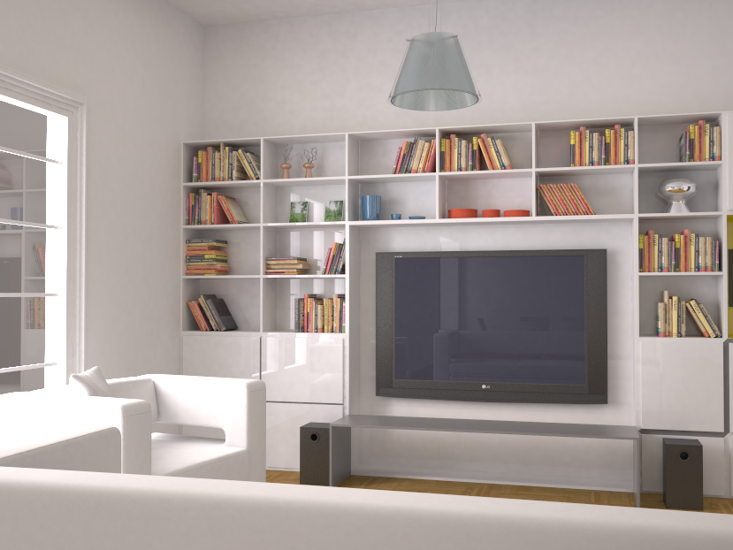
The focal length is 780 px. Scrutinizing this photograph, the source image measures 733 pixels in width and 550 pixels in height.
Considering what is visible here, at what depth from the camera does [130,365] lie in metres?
5.39

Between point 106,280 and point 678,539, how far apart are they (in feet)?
14.2

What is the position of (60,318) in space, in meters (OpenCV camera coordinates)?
(-1.85, 0.26, 4.77)

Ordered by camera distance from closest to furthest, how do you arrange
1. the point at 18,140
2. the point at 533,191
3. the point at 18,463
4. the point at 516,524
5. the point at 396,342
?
the point at 516,524, the point at 18,463, the point at 18,140, the point at 533,191, the point at 396,342

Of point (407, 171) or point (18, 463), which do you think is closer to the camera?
point (18, 463)

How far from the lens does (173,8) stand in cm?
599

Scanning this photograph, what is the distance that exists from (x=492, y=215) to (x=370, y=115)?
4.28 feet

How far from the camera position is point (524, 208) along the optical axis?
222 inches

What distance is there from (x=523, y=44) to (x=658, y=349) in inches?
94.6

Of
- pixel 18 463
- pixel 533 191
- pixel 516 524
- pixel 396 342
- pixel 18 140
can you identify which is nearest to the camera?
pixel 516 524

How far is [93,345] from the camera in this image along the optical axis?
4999 millimetres

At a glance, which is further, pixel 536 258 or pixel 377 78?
pixel 377 78

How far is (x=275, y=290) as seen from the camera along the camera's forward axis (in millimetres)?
6110

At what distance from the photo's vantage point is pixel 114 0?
5.25 m

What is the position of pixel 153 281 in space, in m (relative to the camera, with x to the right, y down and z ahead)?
(-1.54, 0.05, 5.68)

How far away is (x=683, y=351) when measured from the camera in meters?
5.03

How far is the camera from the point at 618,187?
17.9ft

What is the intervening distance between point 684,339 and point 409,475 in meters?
2.08

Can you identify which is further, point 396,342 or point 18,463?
point 396,342

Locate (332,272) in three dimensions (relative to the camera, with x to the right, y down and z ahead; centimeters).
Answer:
(-25, -2, 578)

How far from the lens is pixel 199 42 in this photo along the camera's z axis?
637cm

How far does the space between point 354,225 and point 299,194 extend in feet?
2.15

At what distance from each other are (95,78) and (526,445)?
383 centimetres
